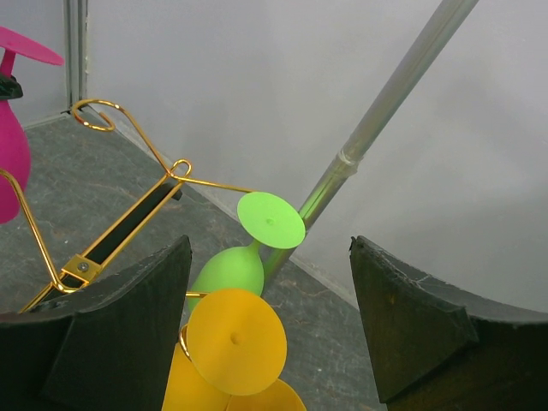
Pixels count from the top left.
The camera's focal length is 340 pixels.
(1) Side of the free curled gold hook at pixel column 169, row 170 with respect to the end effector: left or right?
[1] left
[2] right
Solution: [1] left
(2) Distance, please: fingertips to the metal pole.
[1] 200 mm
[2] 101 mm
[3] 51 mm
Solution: [1] 200 mm
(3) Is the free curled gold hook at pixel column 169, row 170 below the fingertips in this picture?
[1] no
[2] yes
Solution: [1] no
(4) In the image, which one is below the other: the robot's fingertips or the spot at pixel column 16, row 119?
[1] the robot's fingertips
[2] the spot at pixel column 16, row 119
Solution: [1] the robot's fingertips
